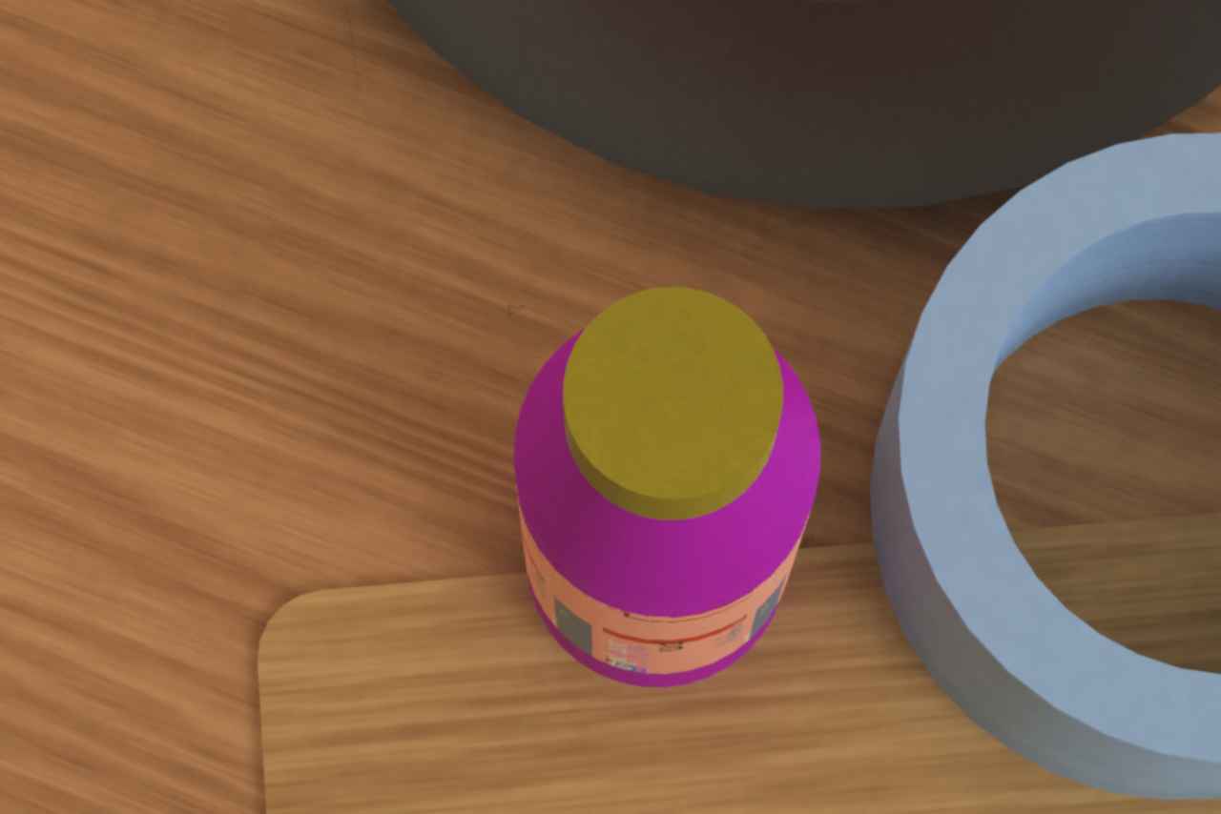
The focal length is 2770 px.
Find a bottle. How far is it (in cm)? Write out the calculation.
Position in the image: (664, 486)
Endpoints: (518, 505), (819, 468)
Apparent size = √((819 - 518)² + (505 - 468)²) = 303 px
Actual size ≈ 4.4 cm
Distance = focal length · actual size / apparent size = 2770 · 4.4 / 303 = 40.2 cm
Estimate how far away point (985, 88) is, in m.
0.495
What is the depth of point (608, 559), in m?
0.399
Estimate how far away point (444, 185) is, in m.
0.504
